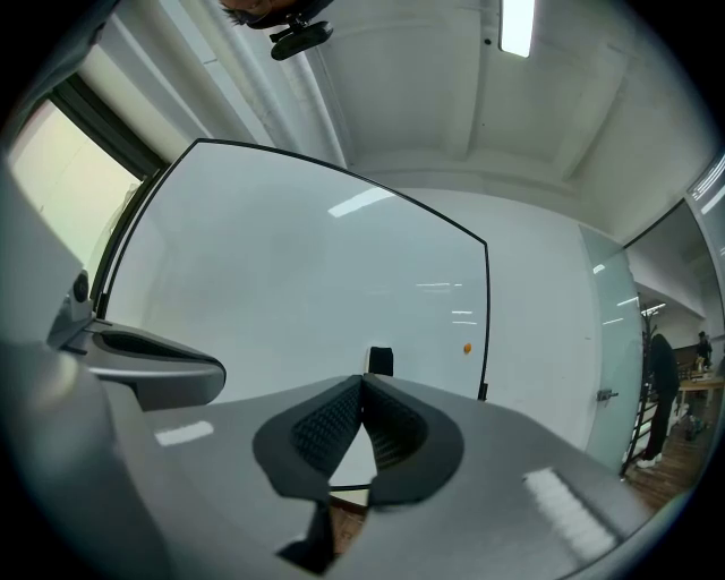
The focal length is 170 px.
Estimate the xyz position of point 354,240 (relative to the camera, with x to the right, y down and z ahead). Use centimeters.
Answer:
(-2.6, -12.3, 44.2)

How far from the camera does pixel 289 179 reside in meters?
0.411

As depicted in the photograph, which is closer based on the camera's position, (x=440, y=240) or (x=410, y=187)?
(x=440, y=240)

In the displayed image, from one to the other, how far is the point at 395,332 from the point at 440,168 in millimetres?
1991

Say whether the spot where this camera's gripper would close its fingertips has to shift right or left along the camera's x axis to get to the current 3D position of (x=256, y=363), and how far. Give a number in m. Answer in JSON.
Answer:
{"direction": "left", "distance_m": 0.216}

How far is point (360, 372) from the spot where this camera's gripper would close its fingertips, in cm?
31.0

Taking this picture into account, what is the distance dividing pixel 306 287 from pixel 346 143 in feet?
7.039

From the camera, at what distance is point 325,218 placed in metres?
0.426

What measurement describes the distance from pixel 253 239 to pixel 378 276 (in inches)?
12.71

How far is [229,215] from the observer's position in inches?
13.25

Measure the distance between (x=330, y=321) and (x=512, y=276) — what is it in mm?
1238

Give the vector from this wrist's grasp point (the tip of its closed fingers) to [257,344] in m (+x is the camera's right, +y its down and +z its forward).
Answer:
(-0.214, 0.068, 0.207)

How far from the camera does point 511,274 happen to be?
0.954m

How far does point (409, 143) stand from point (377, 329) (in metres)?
2.152

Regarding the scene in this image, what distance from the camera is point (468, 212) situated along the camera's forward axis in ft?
3.913

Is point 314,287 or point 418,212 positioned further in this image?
point 418,212

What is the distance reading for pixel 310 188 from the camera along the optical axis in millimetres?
429

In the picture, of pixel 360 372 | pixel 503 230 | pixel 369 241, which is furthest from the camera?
pixel 503 230

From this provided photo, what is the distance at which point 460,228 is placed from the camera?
628 mm

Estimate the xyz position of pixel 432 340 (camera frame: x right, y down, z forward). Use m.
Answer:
(0.200, 0.156, 0.469)

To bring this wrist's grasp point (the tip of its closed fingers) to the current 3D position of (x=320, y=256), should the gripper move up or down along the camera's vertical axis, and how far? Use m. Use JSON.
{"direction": "up", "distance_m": 0.126}

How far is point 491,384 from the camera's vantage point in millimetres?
760

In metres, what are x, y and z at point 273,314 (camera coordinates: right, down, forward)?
(-0.192, 0.058, 0.338)

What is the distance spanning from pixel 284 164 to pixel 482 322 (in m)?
0.856

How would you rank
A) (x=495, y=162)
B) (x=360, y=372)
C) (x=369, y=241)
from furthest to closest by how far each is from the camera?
(x=495, y=162) > (x=369, y=241) > (x=360, y=372)

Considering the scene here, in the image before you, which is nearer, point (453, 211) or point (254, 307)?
point (254, 307)

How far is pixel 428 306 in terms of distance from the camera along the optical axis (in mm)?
487
